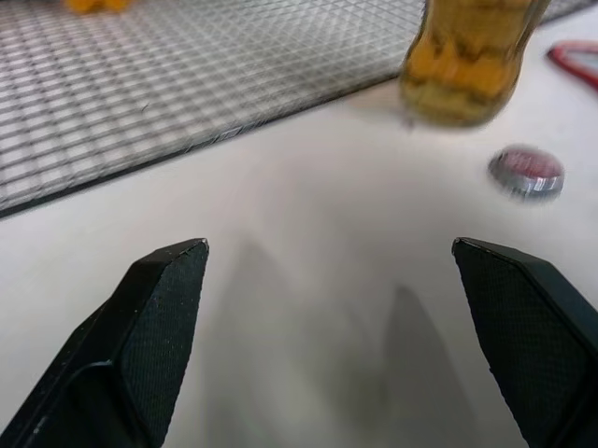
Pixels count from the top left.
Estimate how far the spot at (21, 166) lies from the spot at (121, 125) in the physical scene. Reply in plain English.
Close to 4.3 cm.
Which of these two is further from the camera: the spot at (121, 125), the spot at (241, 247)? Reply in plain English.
The spot at (121, 125).
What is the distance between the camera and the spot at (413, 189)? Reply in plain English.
14.6 cm, roughly.
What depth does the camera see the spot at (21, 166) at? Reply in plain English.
14.8 cm.
